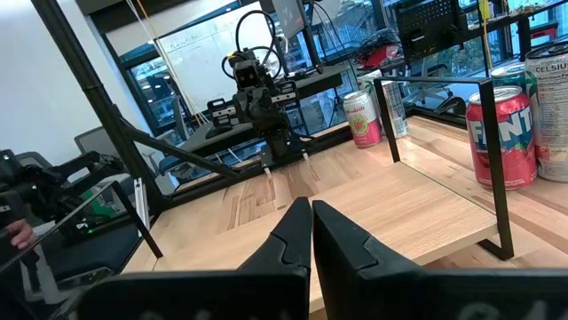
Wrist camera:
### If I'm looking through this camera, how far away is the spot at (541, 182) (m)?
0.359m

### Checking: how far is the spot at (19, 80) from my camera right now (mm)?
2716mm

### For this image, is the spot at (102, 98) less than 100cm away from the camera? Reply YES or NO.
YES

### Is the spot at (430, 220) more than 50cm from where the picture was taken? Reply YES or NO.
NO

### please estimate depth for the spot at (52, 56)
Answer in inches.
116.9in

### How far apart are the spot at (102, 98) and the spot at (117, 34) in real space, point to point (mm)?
3493mm

